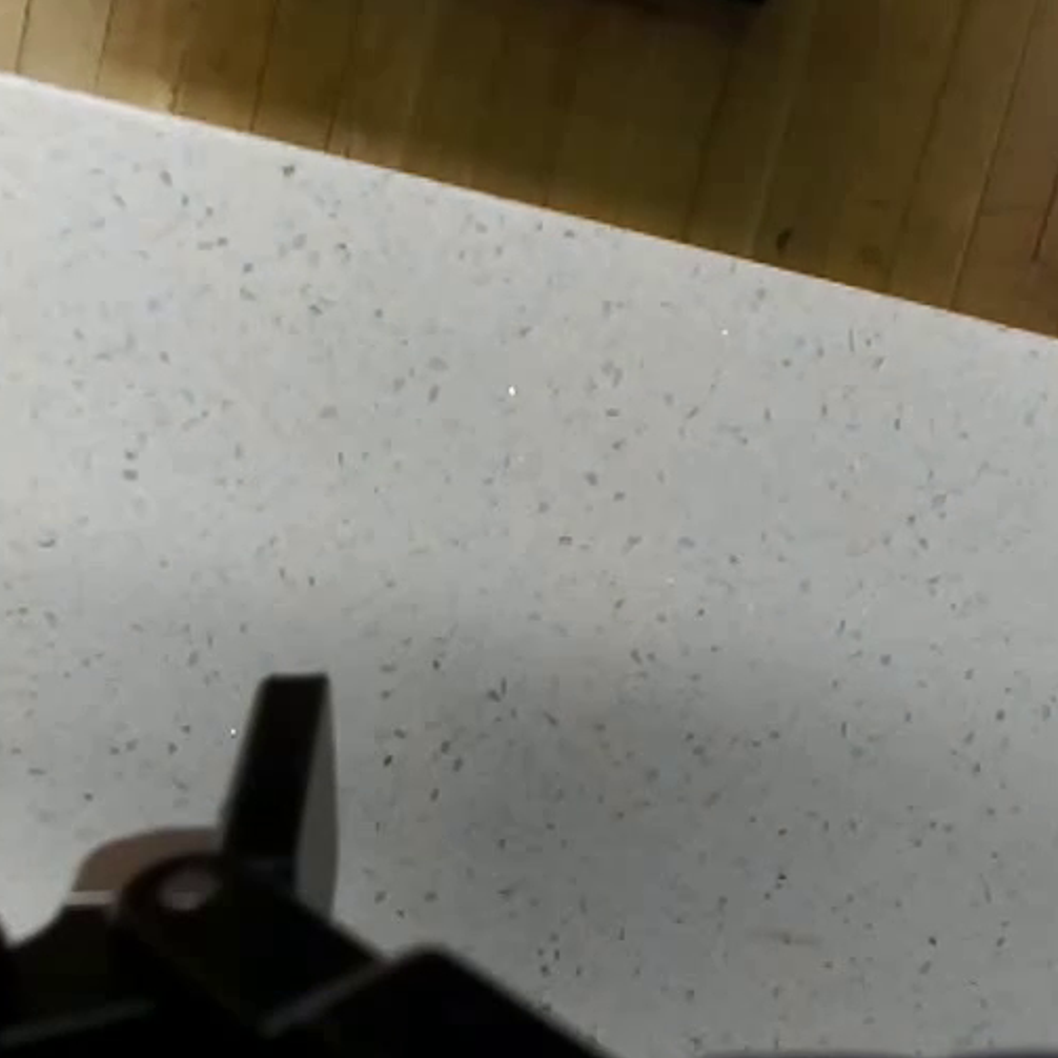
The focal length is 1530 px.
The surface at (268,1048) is 26.2 cm above the countertop.
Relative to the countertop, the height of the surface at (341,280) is 0.0 cm.
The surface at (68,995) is 24.3 cm above the countertop.
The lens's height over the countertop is 34.9 cm.
